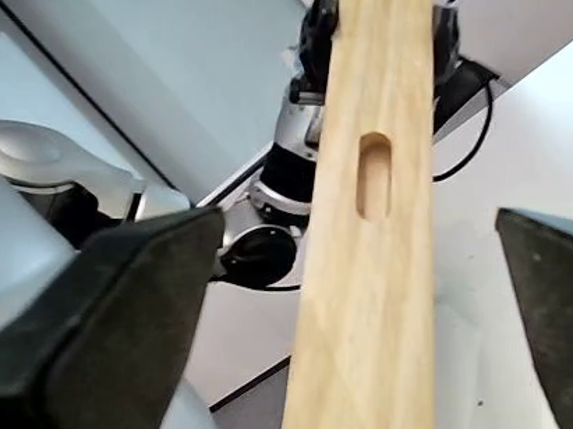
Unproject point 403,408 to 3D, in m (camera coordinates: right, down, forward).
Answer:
(0.024, 0.041, 0.087)

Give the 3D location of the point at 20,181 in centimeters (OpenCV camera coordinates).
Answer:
(-16.7, -2.1, 29.5)

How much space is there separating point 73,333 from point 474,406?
0.820 ft

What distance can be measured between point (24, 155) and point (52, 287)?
0.913 ft

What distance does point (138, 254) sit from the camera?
6.9 centimetres

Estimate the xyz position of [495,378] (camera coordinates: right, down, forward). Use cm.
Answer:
(12.7, 10.0, 24.4)

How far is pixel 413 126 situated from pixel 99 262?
0.280 feet

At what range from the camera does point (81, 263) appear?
0.07m

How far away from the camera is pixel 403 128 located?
0.12 metres

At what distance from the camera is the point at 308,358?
0.09 meters

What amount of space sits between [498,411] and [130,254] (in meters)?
0.24

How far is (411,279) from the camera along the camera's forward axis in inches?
3.84

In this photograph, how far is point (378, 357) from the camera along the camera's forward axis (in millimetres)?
91

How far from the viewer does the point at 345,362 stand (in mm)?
92

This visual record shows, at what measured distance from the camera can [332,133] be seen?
118 mm

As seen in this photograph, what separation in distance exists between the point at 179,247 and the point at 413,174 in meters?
0.06

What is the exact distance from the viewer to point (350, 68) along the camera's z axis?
13.0cm

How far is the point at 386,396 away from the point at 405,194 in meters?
0.05
